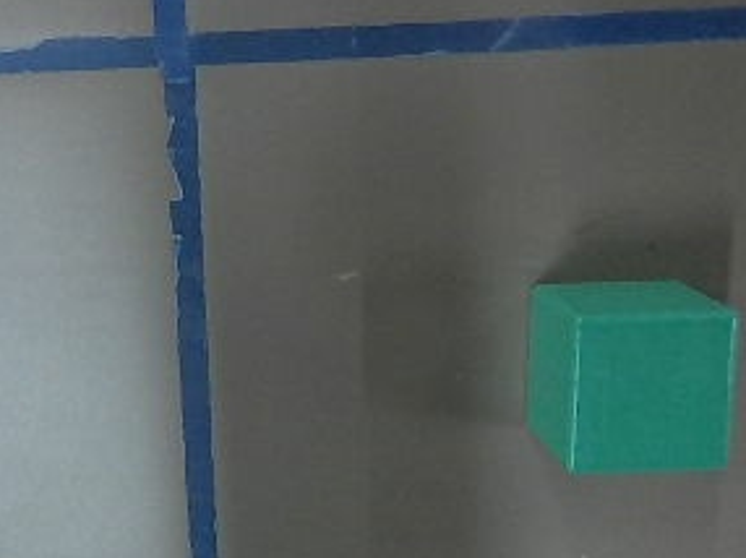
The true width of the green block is 6.4 centimetres.
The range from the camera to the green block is 36.7 centimetres.
